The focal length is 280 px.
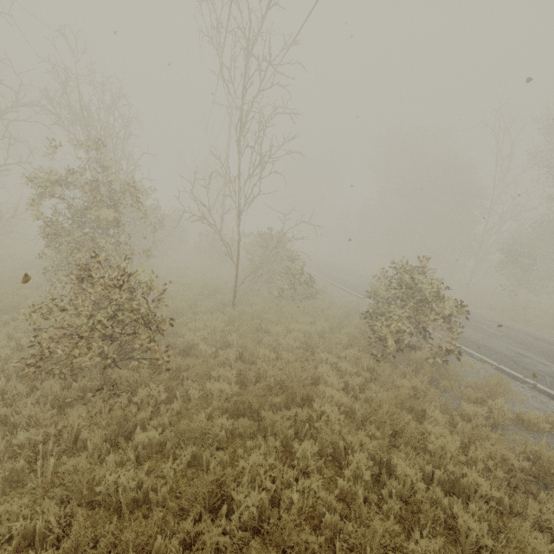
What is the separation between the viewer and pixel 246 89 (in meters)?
8.53

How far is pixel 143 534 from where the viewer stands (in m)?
3.41

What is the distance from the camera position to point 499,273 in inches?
771

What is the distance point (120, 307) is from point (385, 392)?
251 inches

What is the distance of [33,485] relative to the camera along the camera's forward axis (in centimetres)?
359

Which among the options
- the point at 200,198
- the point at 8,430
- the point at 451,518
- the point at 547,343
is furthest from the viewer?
the point at 200,198

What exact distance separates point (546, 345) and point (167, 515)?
1568 cm

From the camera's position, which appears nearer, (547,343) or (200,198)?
(547,343)

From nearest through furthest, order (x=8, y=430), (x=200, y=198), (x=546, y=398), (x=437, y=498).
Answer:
(x=437, y=498), (x=8, y=430), (x=546, y=398), (x=200, y=198)

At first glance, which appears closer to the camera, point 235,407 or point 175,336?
point 235,407

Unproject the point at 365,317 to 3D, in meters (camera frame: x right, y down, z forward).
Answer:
(3.00, 1.36, 9.36)

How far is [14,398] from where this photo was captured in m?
5.15

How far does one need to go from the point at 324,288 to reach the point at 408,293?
7.57 meters

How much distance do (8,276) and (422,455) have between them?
14788 mm

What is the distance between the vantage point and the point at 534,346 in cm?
1162

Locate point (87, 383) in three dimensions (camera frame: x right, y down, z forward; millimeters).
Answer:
(-3747, 2101, 5488)

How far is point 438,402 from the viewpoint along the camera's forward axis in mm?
6621

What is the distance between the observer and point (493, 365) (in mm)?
9430

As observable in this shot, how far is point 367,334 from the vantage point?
11039mm

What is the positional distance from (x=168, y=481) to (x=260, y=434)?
1763mm

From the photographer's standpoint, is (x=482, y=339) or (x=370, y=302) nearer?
(x=482, y=339)

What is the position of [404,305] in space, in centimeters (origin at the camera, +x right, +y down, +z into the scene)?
(390, 86, 846)

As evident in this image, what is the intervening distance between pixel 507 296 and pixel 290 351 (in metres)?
25.2
